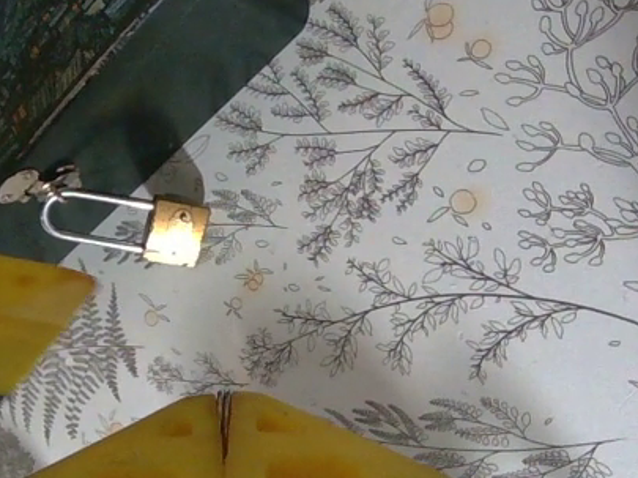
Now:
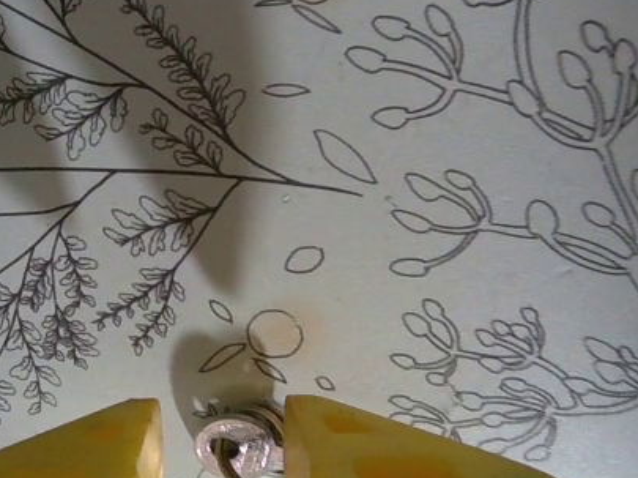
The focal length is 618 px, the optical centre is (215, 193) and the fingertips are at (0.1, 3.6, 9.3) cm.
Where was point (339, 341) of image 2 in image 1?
[492, 204]
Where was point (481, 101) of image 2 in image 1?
[554, 92]
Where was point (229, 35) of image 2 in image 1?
[445, 73]
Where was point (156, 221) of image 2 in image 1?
[411, 151]
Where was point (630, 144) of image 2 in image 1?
[624, 105]
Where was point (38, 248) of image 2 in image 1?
[359, 166]
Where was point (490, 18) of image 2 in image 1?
[556, 58]
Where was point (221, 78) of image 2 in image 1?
[442, 89]
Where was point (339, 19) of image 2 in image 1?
[491, 63]
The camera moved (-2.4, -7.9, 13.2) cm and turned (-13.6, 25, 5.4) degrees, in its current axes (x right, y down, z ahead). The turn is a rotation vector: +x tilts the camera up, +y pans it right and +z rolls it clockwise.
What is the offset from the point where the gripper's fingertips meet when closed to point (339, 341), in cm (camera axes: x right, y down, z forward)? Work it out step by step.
In image 1: (492, 204)
Lens distortion: small
With the camera's turn undone = (492, 204) rotated by (13.6, -25, -5.4) degrees = (201, 46)
Shift in y = 46 − 341 = -295 px
Pixels from centre = 46 − 193 = -147 px
Depth = (focal length × move down − pixels from centre × move ahead) / shift = (618 × (-7.9) − (-147) × 13.2) / (-295) = (-4882.2 − (-1940.4)) / (-295) = -2941.8 / (-295) = 10.0 cm
Right of the camera = (x − centre x) × depth / focal length = (339 − 215) × 10.0 / 618 = 2.0 cm
Down from the camera = (y − centre y) × depth / focal length = (341 − 193) × 10.0 / 618 = 2.4 cm
From the fingertips = (right, down, depth) − fingertips = (2.0, 2.4, 10.0) − (0.1, 3.6, 9.3) = (1.9, -1.2, 0.7) cm
If I closed now, would that point be between the fingertips? maybe
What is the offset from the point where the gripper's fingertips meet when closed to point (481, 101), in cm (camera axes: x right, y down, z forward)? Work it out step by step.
In image 1: (554, 92)
Lens distortion: small
With the camera's turn undone = (554, 92) rotated by (13.6, -25, -5.4) degrees = (250, -65)
Shift in x = 250 − 481 = -231 px
Pixels from centre = 250 − 215 = 35 px
Depth = (focal length × move right − pixels from centre × move ahead) / shift = (618 × (-2.4) − 35 × 13.2) / (-231) = (-1483.2 − 462) / (-231) = -1945.2 / (-231) = 8.4 cm
Right of the camera = (x − centre x) × depth / focal length = (481 − 215) × 8.4 / 618 = 3.6 cm
Down from the camera = (y − centre y) × depth / focal length = (101 − 193) × 8.4 / 618 = -1.3 cm
From the fingertips = (right, down, depth) − fingertips = (3.6, -1.3, 8.4) − (0.1, 3.6, 9.3) = (3.5, -4.9, -0.9) cm
If I closed now, would that point be between the fingertips? no
